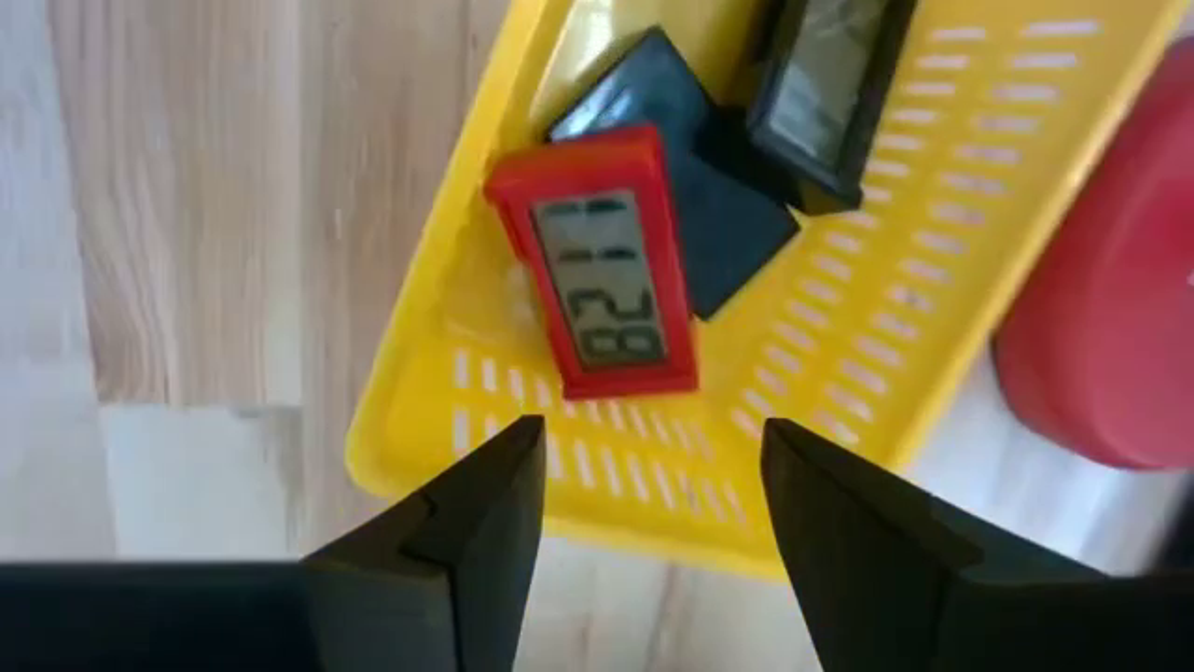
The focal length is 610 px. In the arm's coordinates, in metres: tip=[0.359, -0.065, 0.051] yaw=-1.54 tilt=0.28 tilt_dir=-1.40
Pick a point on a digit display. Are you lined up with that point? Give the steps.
Digit display: pixel (596, 266)
Spot straight below the gripper: (596, 367)
Offset right in the picture ≈ -0.002 m
Offset up in the picture ≈ 0.025 m
Picture right, in the arm's axes = (cos(yaw), sin(yaw)) = (cos(-1.54), sin(-1.54)) = (0.031, -1.000)
Picture up, in the arm's axes = (-sin(yaw), cos(yaw)) = (1.000, 0.031)
Move = offset right · picture right + offset up · picture up = -0.002 · (0.031, -1.000) + 0.025 · (1.000, 0.031) = (0.025, 0.003) m
Target = tip + move = (0.359, -0.065) + (0.025, 0.003) = (0.384, -0.062) m
Length of the move = √(0.025² + 0.003²) = 0.025 m
Lined up (within 0.02 m)? 0.025 ≥ 0.02, so no
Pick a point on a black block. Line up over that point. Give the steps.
Black block: pixel (689, 183)
Spot straight below the gripper: (596, 367)
Offset right in the picture ≈ 0.022 m
Offset up in the picture ≈ 0.041 m
Picture right, in the arm's axes = (cos(yaw), sin(yaw)) = (cos(-1.54), sin(-1.54)) = (0.031, -1.000)
Picture up, in the arm's axes = (-sin(yaw), cos(yaw)) = (1.000, 0.031)
Move = offset right · picture right + offset up · picture up = 0.022 · (0.031, -1.000) + 0.041 · (1.000, 0.031) = (0.042, -0.021) m
Target = tip + move = (0.359, -0.065) + (0.042, -0.021) = (0.401, -0.086) m
Length of the move = √(0.042² + (-0.021)²) = 0.047 m
Lined up to begin with (within 0.02 m)? 0.047 ≥ 0.02, so no
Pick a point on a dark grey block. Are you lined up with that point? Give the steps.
Dark grey block: pixel (833, 79)
Spot straight below the gripper: (596, 367)
Offset right in the picture ≈ 0.051 m
Offset up in the picture ≈ 0.064 m
Picture right, in the arm's axes = (cos(yaw), sin(yaw)) = (cos(-1.54), sin(-1.54)) = (0.031, -1.000)
Picture up, in the arm's axes = (-sin(yaw), cos(yaw)) = (1.000, 0.031)
Move = offset right · picture right + offset up · picture up = 0.051 · (0.031, -1.000) + 0.064 · (1.000, 0.031) = (0.066, -0.049) m
Target = tip + move = (0.359, -0.065) + (0.066, -0.049) = (0.425, -0.114) m
Length of the move = √(0.066² + (-0.049)²) = 0.082 m
Lined up (within 0.02 m)? 0.082 ≥ 0.02, so no
